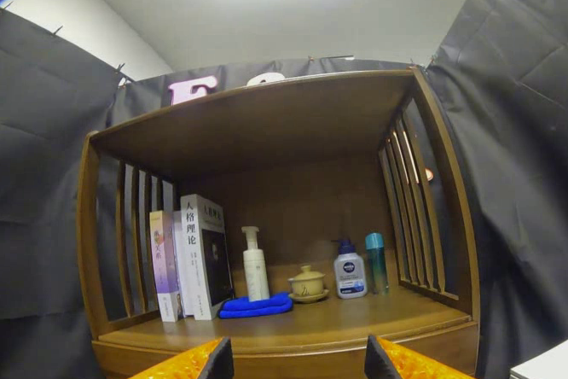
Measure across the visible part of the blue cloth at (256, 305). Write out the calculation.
True size: about 13.1 cm
Edges: (220, 310), (292, 302)
Size in the image = sqrt((292 - 220)^2 + (310 - 302)^2) = 72 px
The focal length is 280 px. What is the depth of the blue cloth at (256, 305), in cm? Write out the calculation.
Distance = focal length * true size / size in the image = 280 * 13.1 / 72 = 50.9 cm
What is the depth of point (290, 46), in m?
1.876
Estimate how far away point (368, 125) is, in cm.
49.6
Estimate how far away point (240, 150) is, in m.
0.554
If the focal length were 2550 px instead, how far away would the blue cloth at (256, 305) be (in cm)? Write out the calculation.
Distance = focal length * true size / size in the image = 2550 * 13.1 / 72 = 464.0 cm
